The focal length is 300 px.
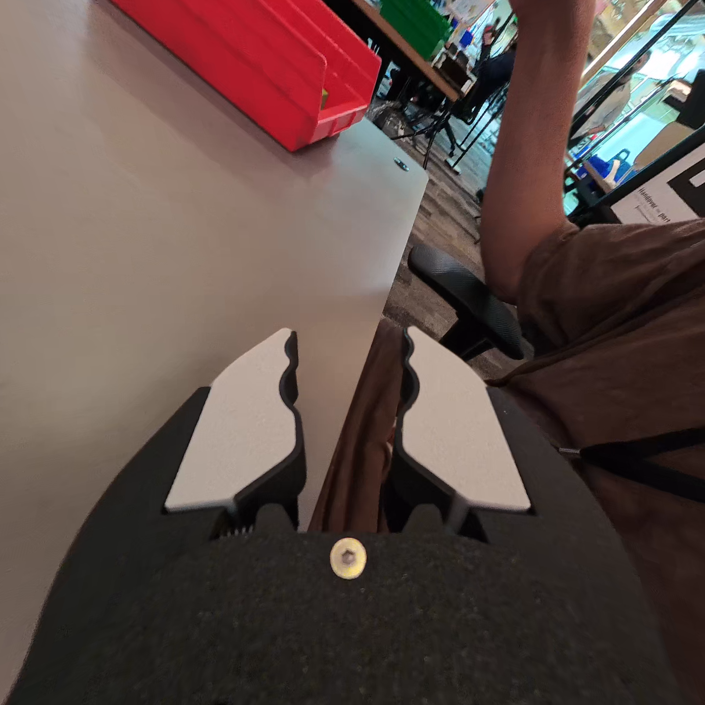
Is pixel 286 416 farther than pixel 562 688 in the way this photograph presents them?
Yes

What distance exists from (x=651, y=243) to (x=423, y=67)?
1.49 metres

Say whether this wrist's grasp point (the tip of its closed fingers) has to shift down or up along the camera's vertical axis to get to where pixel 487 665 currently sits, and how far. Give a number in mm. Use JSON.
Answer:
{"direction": "down", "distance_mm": 51}

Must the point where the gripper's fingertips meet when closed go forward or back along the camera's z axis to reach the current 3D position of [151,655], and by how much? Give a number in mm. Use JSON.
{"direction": "back", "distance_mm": 104}

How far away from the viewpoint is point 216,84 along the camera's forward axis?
0.35 metres

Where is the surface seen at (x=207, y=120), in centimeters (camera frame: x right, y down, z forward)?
(-15.6, -24.9, 31.8)

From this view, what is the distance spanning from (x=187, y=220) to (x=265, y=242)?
0.06 m

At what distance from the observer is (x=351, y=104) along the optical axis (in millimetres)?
427

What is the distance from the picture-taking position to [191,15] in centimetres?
30.8

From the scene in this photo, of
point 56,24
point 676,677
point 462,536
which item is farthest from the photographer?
point 56,24

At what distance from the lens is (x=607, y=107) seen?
313.0 centimetres

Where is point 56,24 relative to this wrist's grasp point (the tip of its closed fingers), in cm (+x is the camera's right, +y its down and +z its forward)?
(-26.8, -28.9, 12.6)

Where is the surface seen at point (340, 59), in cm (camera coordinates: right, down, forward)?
(-1.8, -43.9, 44.3)

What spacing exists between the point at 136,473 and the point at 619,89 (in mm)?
4943

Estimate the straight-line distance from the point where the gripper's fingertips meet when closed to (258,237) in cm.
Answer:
18.3

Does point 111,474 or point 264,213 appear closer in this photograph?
point 111,474

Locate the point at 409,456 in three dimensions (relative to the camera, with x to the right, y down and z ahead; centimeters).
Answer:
(1.4, 2.5, 7.0)

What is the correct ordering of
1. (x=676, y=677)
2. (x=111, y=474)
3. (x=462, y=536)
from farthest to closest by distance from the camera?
(x=676, y=677) > (x=111, y=474) > (x=462, y=536)

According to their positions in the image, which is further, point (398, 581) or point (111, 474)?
point (111, 474)

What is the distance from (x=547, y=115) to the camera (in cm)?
29.1

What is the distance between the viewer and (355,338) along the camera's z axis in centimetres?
27.5

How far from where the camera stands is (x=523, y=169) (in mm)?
322

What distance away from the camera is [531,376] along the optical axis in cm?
33.8

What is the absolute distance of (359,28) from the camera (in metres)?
1.38

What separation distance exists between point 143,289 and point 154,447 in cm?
16.4

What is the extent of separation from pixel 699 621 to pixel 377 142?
69.7cm

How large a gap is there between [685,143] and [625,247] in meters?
0.37
